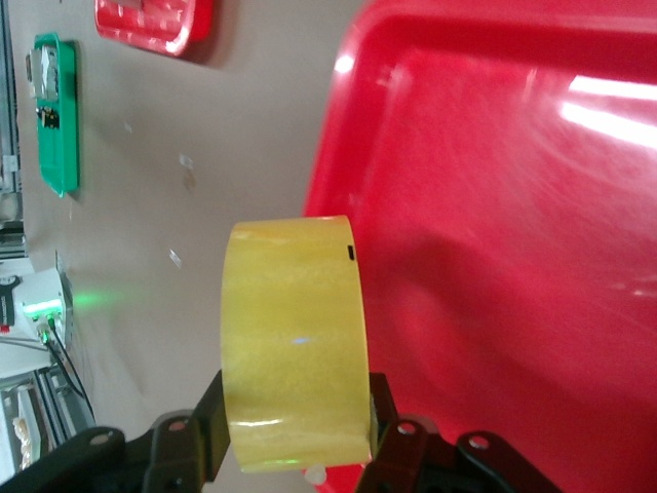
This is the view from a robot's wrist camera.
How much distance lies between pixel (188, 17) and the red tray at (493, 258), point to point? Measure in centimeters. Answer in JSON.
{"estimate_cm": 36.4}
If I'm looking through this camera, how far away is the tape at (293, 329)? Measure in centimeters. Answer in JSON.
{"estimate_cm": 12.8}
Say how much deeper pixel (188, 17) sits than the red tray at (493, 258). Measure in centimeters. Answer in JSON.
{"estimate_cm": 17.1}
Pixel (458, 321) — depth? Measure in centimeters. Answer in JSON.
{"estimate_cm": 23.1}
